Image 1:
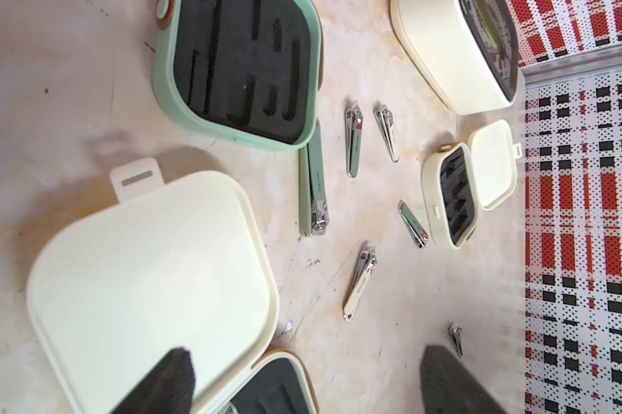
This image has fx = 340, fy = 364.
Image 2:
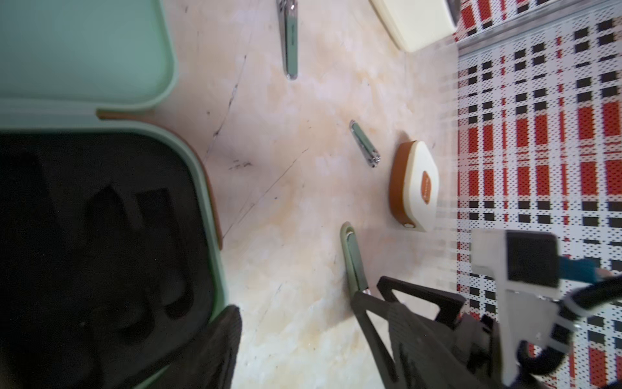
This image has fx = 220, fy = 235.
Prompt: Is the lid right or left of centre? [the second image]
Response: left

